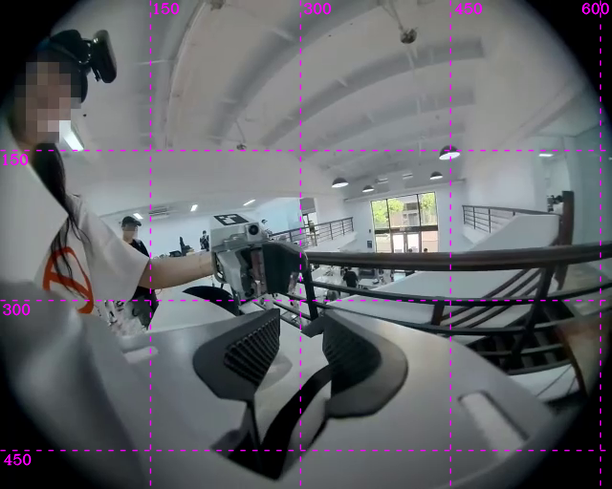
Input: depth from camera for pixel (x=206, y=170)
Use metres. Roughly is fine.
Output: 3.0 m.
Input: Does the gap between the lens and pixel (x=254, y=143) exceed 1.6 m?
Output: Yes.
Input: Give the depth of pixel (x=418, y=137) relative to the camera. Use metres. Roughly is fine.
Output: 3.2 m.
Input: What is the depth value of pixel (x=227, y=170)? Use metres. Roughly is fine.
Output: 3.3 m.
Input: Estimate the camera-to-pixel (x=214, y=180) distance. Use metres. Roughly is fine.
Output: 3.2 m.
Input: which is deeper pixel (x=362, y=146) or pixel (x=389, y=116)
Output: Pixel (x=362, y=146).
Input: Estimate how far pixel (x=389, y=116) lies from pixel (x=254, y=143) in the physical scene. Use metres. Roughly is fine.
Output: 3.7 m.
